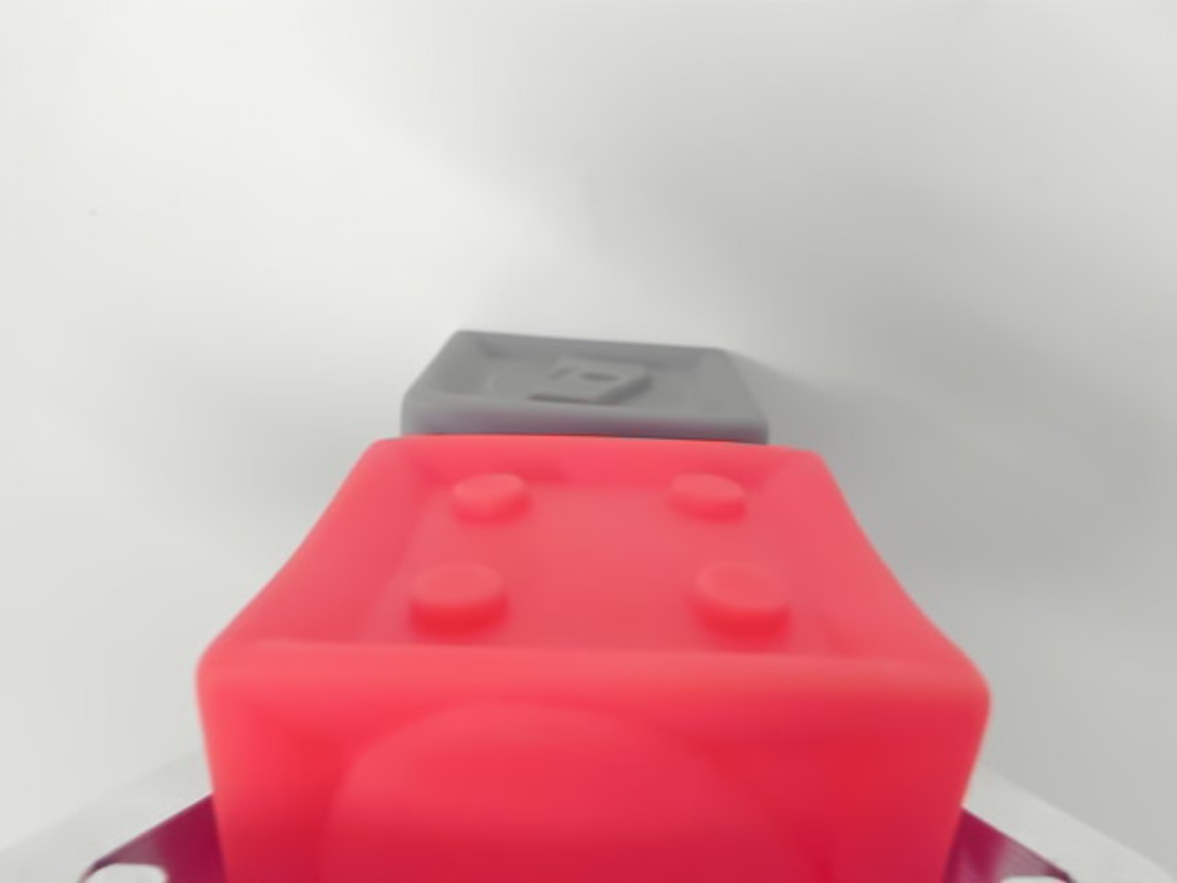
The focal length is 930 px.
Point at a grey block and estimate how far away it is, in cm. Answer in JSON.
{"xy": [491, 385], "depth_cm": 15.1}
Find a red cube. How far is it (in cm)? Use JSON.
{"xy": [541, 661], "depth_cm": 6.6}
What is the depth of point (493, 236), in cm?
18.3
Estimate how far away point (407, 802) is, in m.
0.07
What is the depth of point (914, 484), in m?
0.20
